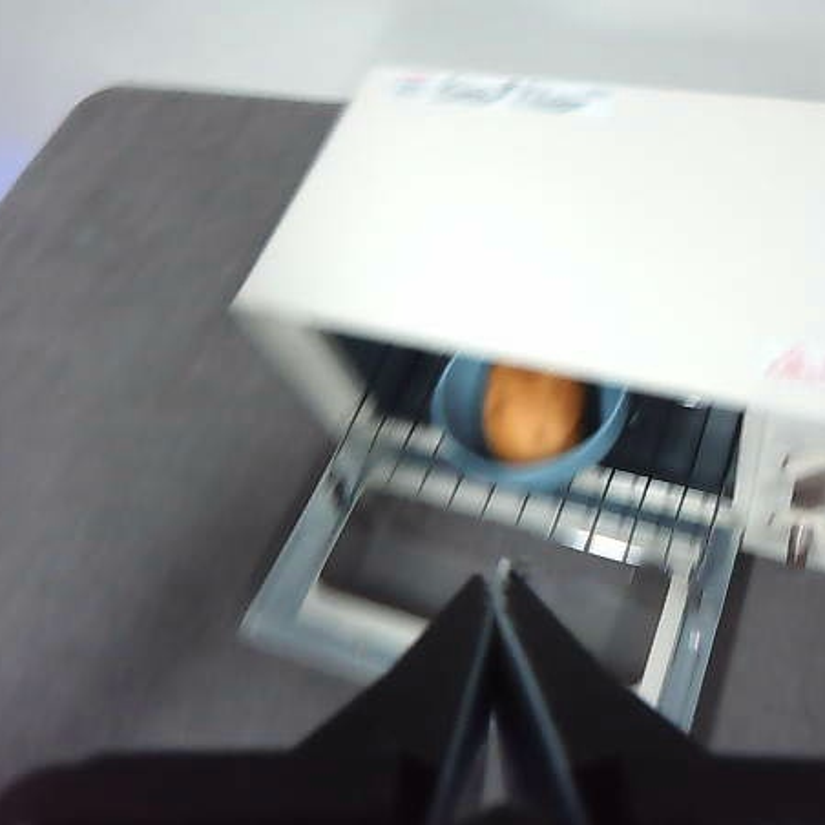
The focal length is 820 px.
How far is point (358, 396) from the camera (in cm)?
54.8
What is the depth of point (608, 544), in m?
0.56
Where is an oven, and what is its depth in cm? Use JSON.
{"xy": [628, 240], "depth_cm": 42.4}
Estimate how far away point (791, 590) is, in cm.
52.9
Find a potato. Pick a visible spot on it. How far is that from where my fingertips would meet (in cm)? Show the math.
Where the fingertips would meet: at (497, 594), depth ≈ 13.4 cm
Potato: at (533, 415), depth ≈ 46.8 cm
Forward = object depth - fingertip depth = 46.8 - 13.4 = 33.4 cm
Right of the fingertips ≈ 2.0 cm
Down from the fingertips ≈ -3.7 cm
Total distance = sqrt(forward^2 + right^2 + down^2) = sqrt(33.4^2 + 2.0^2 + (-3.7)^2) = 33.7 cm
